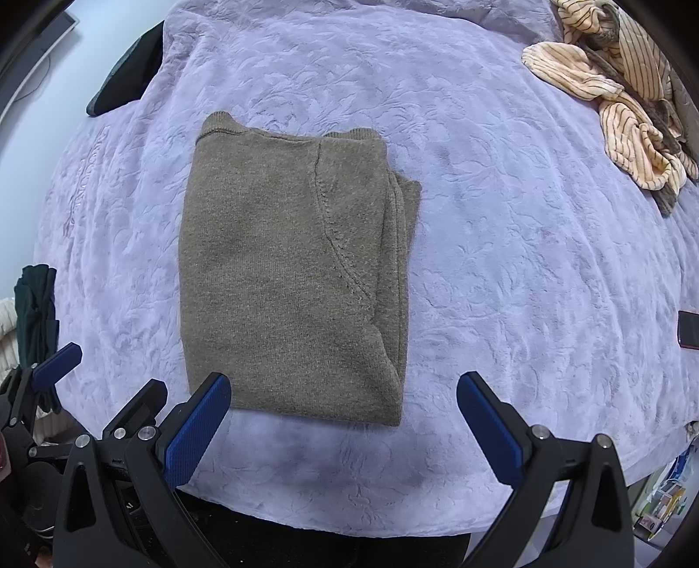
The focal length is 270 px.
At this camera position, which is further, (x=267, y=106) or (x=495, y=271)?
(x=267, y=106)

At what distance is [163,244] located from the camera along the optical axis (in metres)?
0.267

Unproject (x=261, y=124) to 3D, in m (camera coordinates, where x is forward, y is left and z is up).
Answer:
(0.276, 0.107, 0.198)

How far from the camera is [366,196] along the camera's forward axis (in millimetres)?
247

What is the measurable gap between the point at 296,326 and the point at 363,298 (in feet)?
0.212

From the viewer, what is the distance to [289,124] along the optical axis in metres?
0.273

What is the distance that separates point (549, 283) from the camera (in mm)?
225

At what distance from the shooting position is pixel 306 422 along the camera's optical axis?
8.98 inches

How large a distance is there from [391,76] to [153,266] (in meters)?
0.387

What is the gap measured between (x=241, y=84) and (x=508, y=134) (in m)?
0.369

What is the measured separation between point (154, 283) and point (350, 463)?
299 millimetres

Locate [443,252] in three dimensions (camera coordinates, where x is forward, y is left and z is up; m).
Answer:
(0.241, -0.089, 0.030)

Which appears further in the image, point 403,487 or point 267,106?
point 267,106

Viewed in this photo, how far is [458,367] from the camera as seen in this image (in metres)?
0.225

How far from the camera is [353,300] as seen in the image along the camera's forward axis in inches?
9.24

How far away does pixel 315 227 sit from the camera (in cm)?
24.5

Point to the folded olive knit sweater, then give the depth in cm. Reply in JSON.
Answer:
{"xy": [293, 271], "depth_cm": 24.2}
